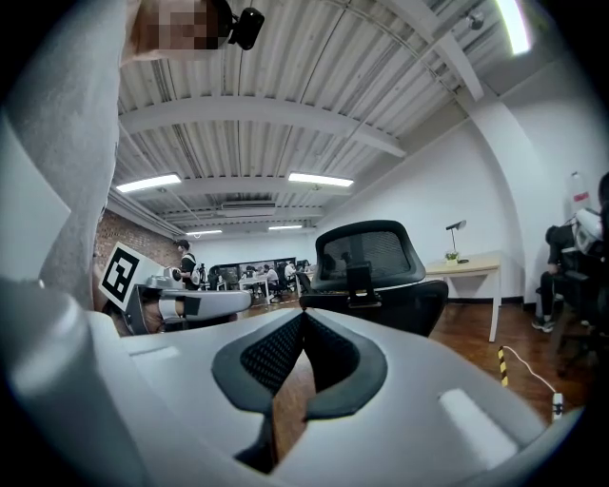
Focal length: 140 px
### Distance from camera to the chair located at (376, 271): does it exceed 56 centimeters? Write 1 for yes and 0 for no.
0

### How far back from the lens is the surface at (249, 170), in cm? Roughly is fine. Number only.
258

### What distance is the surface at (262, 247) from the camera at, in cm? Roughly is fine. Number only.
508

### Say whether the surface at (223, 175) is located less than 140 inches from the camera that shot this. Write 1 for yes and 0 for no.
1

